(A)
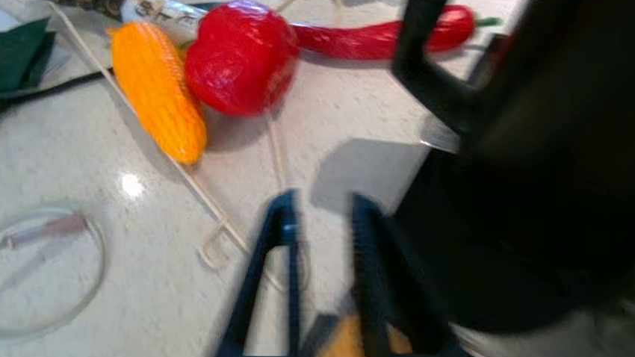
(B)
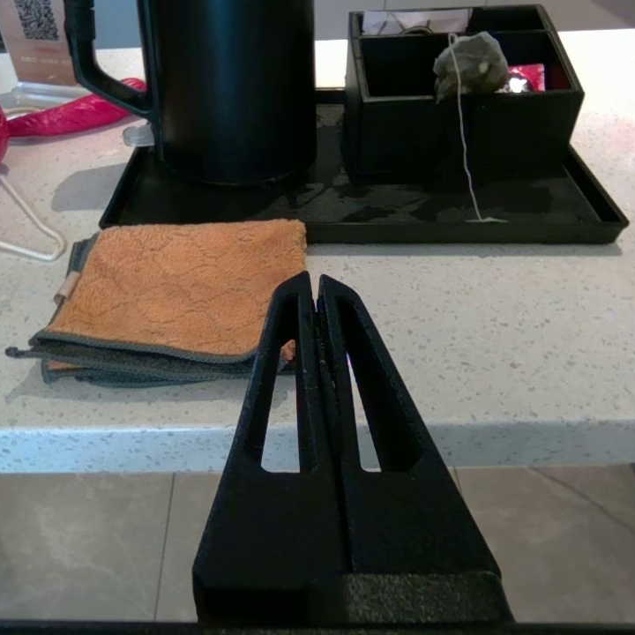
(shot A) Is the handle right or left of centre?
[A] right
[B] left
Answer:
A
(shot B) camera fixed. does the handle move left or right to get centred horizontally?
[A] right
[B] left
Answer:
A
